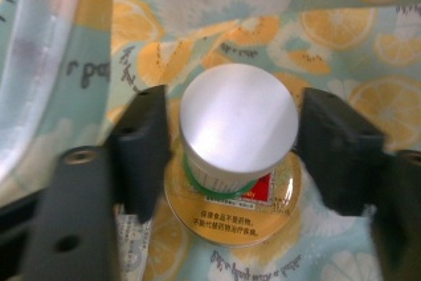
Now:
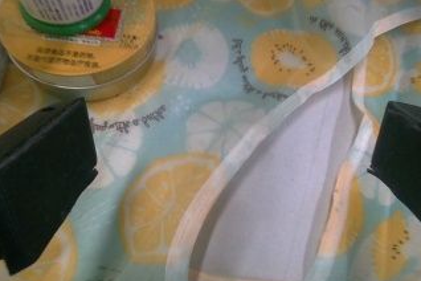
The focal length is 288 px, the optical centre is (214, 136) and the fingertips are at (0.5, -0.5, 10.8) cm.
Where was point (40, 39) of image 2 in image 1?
[202, 200]
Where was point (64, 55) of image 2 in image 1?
[225, 220]
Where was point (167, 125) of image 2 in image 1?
[302, 273]
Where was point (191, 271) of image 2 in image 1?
out of view
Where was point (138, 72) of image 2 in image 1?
[281, 227]
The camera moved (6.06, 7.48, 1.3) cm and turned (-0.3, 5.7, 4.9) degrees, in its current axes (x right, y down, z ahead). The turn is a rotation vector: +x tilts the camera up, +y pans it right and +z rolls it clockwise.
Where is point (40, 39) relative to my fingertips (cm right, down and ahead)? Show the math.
Match in image 1: (202, 200)
Lens distortion: small
Corrected for the turn = (202, 200) rotated by (0.3, -5.7, -4.9) degrees = (179, 201)
Disparity in y = 201 - 39 = 162 px
Pixels from centre = 201 - 136 = 65 px
Depth = (focal length * move down - pixels from centre * move ahead) / disparity = (288 * 7.48 - 65 * 1.3) / 162 = (2154.24 - 84.5) / 162 = 2069.74 / 162 = 12.8 cm
Right of the camera = (x - centre x) * depth / focal length = (40 - 214) * 12.8 / 288 = -7.7 cm
Down from the camera = (y - centre y) * depth / focal length = (39 - 136) * 12.8 / 288 = -4.3 cm
From the fingertips = (right, down, depth) - fingertips = (-7.7, -4.3, 12.8) - (0.5, -0.5, 10.8) = (-8.2, -3.8, 2.0) cm
Would the fingertips close on that exact spot? no
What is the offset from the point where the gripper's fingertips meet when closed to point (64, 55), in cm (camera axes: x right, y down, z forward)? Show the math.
Match in image 1: (225, 220)
Lens distortion: small
Corrected for the turn = (225, 220) rotated by (0.3, -5.7, -4.9) degrees = (203, 218)
Disparity in y = 218 - 55 = 163 px
Pixels from centre = 218 - 136 = 82 px
Depth = (focal length * move down - pixels from centre * move ahead) / disparity = (288 * 7.48 - 82 * 1.3) / 163 = (2154.24 - 106.6) / 163 = 2047.64 / 163 = 12.6 cm
Right of the camera = (x - centre x) * depth / focal length = (64 - 214) * 12.6 / 288 = -6.6 cm
Down from the camera = (y - centre y) * depth / focal length = (55 - 136) * 12.6 / 288 = -3.5 cm
From the fingertips = (right, down, depth) - fingertips = (-6.6, -3.5, 12.6) - (0.5, -0.5, 10.8) = (-7.1, -3.0, 1.8) cm
Would the fingertips close on that exact spot? no
